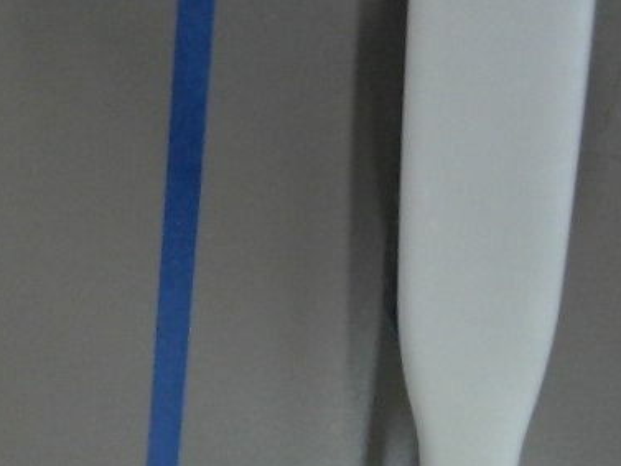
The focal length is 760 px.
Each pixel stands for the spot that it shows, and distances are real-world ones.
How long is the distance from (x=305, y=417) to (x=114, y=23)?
0.414ft

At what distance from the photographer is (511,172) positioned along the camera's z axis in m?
0.170

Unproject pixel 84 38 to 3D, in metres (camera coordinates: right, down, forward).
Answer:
(-0.061, -0.052, 0.215)

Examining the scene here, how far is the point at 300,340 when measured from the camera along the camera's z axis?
0.229 metres

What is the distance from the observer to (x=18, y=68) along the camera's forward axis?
8.53 inches

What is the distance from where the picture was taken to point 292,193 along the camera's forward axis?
0.221 m

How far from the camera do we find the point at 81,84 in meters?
0.217

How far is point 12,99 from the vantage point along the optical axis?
21.8cm

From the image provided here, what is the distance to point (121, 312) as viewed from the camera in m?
0.229

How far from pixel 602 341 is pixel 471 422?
7.0cm

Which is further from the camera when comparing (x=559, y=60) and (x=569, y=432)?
(x=569, y=432)

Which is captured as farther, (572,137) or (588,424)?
(588,424)

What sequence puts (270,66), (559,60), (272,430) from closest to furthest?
(559,60) < (270,66) < (272,430)

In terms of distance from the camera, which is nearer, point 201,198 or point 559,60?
point 559,60

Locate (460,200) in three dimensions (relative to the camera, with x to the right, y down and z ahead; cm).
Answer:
(3.4, -0.7, 17.1)

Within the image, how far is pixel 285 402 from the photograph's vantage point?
23.3cm

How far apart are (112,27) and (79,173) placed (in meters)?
0.041

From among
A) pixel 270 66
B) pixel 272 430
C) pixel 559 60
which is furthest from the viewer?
pixel 272 430

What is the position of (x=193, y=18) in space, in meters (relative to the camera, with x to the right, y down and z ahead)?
(-0.031, -0.058, 0.213)

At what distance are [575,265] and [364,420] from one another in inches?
3.15

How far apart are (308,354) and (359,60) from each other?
8.8cm

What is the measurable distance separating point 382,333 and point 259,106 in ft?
0.248

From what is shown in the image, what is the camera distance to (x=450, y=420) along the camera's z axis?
0.182m
